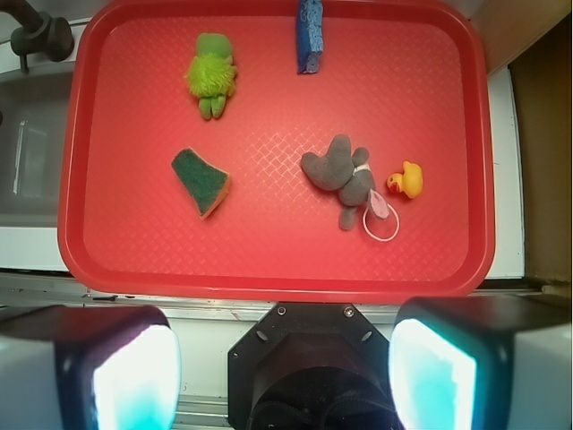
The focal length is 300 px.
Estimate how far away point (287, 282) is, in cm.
27.8
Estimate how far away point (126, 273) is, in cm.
28.6
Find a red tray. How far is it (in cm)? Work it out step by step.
Pixel: (269, 269)
Edge pixels: (65, 152), (490, 152)
Size in the image = 490 - 65 = 425 px
Real size ≈ 41.3 cm
Distance = focal length * real size / size in the image = 300 * 41.3 / 425 = 29.2 cm
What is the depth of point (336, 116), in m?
0.291
